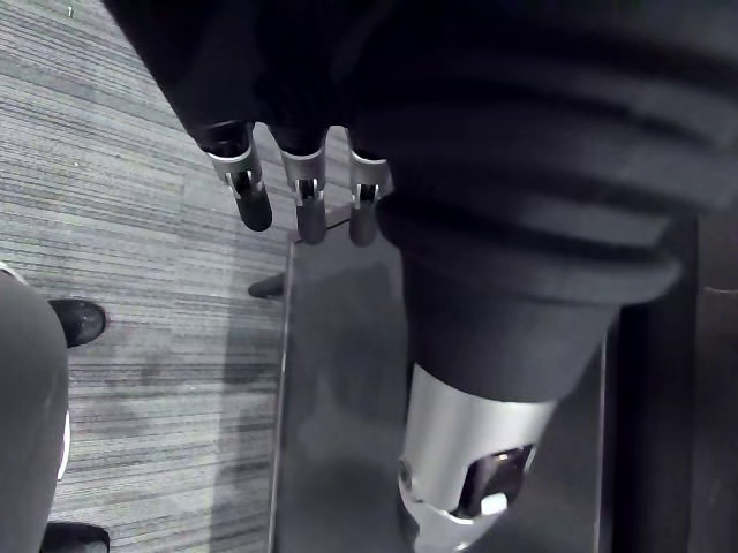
How far off is the spot at pixel 720,429 from whoever took this picture, in millimeters? No need to be exact. 110 mm
How far off is the spot at pixel 21,271 from whoever took this picture, in millimeters? No need to be exact. 470 mm
How far off is the spot at pixel 185,517 from whoever took this picture, in millimeters? No need to be exact. 566 mm
How far off is the spot at pixel 103,220 from whoever took this picture, in millimeters? No need to be exact. 521 mm
How far off is the spot at pixel 509,452 from whoever took this picture, in millimeters? No need to be exact. 74 mm
How far off is the spot at pixel 196,54 from whoever took this picture, in millimeters? No need to be exact. 66 mm
So how far away from us is the spot at pixel 195,251 in this picture, in millimeters? No need to be exact. 583 mm
If I drew a straight line from the spot at pixel 195,251 to the spot at pixel 103,220, how long would it be, in millimeters? No need to be exact. 130 mm
